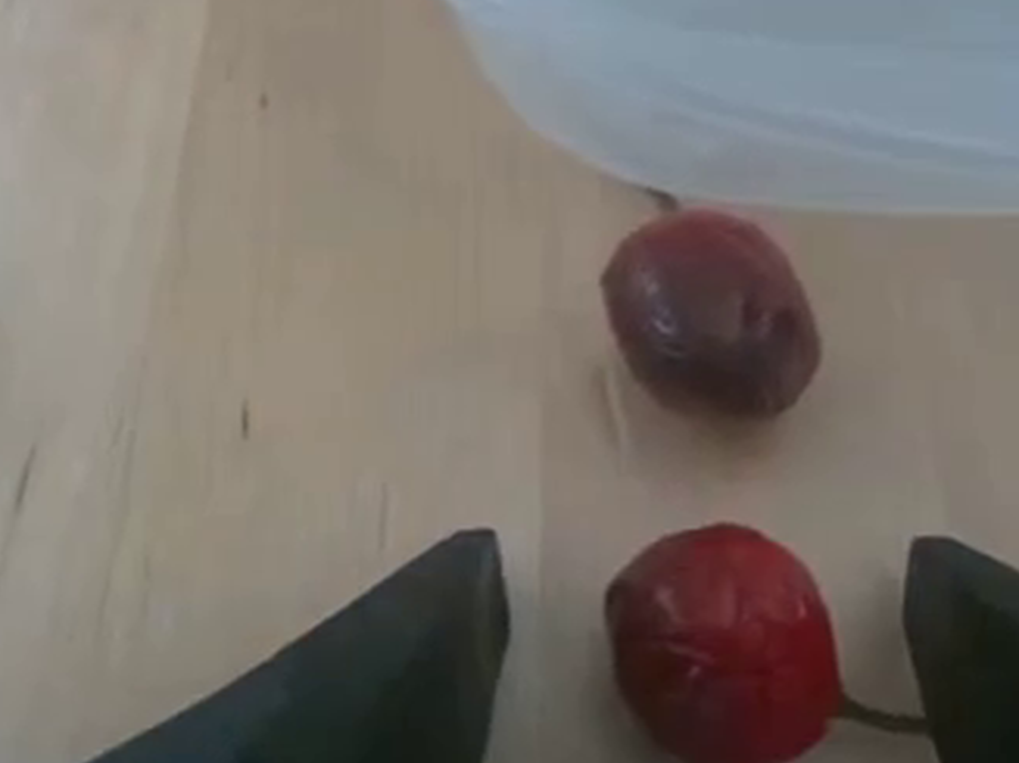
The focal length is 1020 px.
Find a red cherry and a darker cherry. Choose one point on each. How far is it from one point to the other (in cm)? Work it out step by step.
Red cherry: pixel (721, 646), depth ≈ 9.6 cm
Darker cherry: pixel (712, 316), depth ≈ 10.8 cm
Difference across the image ≈ 3.3 cm
Depth difference = 10.8 - 9.6 = 1.2 cm
Distance = sqrt(difference across the image^2 + depth difference^2) = sqrt(3.3^2 + 1.2^2) = 3.5 cm
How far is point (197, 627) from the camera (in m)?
0.103
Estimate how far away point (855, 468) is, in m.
0.115
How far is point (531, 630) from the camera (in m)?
0.106
